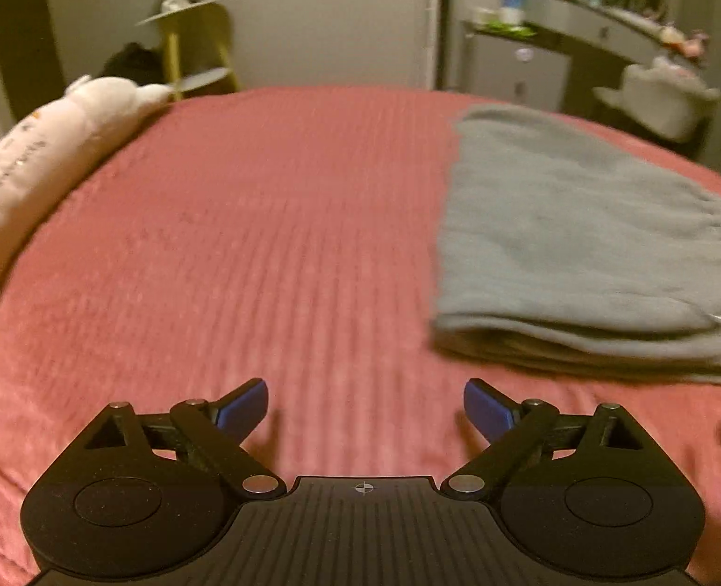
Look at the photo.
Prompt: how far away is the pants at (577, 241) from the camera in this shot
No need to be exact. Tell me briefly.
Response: I'd estimate 192 millimetres.

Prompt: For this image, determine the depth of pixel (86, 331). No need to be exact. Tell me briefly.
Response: About 219 millimetres from the camera.

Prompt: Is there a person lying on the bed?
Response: No, there is no person on the bed.

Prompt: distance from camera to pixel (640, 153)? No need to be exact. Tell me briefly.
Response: 393 millimetres.

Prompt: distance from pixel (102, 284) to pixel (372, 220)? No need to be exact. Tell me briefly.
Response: 243 millimetres

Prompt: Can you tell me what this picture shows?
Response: A black gripper is held over a reddish ribbed bed cover with a folded grey piece of fabric on the right, a pale plush toy on the left, and furniture in the background.

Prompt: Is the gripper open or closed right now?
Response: It is open.

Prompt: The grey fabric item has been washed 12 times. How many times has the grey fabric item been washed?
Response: 12 times.

